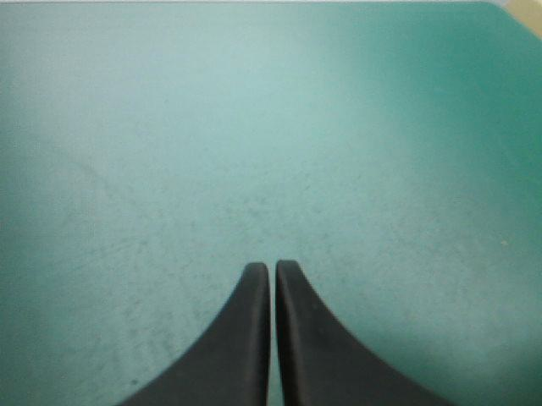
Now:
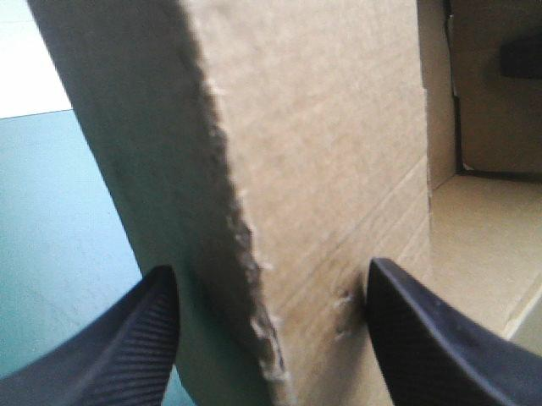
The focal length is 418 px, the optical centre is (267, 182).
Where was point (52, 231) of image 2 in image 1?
[106, 109]
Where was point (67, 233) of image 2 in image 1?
[122, 113]
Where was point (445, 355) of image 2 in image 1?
on the gripper
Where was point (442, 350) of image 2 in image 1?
on the gripper
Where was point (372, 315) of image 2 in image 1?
on the gripper
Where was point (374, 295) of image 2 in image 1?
on the gripper
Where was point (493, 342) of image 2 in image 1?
on the gripper
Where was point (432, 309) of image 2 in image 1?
on the gripper
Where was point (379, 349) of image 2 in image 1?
on the gripper
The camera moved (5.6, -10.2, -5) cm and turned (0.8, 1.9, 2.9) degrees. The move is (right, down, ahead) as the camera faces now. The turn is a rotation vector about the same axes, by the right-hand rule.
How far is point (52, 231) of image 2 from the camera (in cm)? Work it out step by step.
Match in image 1: (106, 109)
Lens distortion: small
Corrected for the turn = (106, 109) rotated by (-0.8, -1.9, -2.9) degrees = (87, 123)
Parallax in y = 123 - 231 = -108 px
Pixels from centre = 123 - 182 = -59 px
Depth = (focal length · move down - pixels from centre · move ahead) / parallax = (418 · (-10.2) - (-59) · (-5)) / (-108) = (-4263.6 - 295) / (-108) = -4558.6 / (-108) = 42.2 cm
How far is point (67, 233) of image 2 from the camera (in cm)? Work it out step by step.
Match in image 1: (122, 113)
Lens distortion: small
Corrected for the turn = (122, 113) rotated by (-0.8, -1.9, -2.9) degrees = (103, 126)
Parallax in y = 126 - 233 = -107 px
Pixels from centre = 126 - 182 = -56 px
Depth = (focal length · move down - pixels from centre · move ahead) / parallax = (418 · (-10.2) - (-56) · (-5)) / (-107) = (-4263.6 - 280) / (-107) = -4543.6 / (-107) = 42.5 cm
